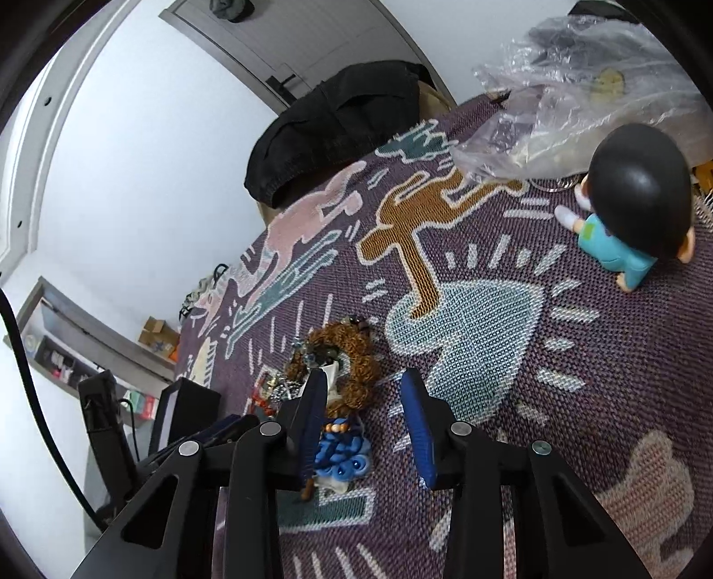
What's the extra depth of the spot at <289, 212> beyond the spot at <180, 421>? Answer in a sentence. I'd say 187 mm.
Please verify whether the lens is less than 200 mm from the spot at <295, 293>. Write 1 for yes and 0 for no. 0
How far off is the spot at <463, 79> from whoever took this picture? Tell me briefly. 1012 mm from the camera.
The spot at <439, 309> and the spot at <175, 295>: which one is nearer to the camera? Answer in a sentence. The nearer one is the spot at <439, 309>.
